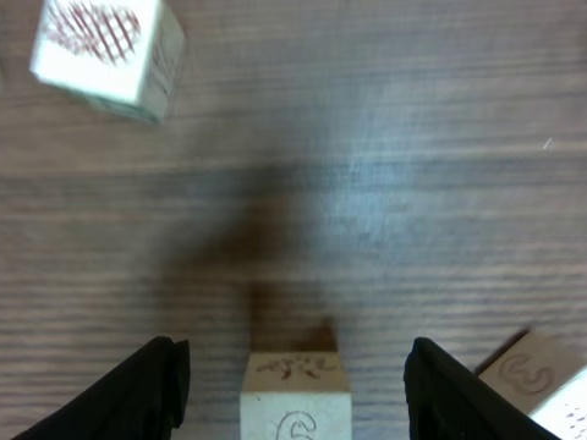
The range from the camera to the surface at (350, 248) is 136 mm.
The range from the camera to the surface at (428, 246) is 136 mm.
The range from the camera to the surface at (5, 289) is 137 mm.
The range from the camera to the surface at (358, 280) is 137 mm.
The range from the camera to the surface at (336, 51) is 134 mm.
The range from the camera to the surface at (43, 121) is 135 mm.
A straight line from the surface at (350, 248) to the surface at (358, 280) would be 11 mm long.
